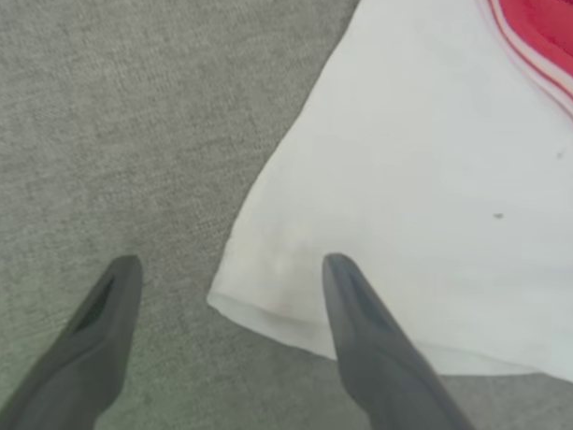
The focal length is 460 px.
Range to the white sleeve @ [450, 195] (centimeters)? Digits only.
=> 14.2
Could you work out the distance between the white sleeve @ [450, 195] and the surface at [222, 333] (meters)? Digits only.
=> 0.079
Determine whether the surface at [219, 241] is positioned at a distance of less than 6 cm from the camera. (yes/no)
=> No.
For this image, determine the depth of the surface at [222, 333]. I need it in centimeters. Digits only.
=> 11.9
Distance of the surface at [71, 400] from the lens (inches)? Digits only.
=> 2.6
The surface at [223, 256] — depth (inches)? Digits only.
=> 4.9
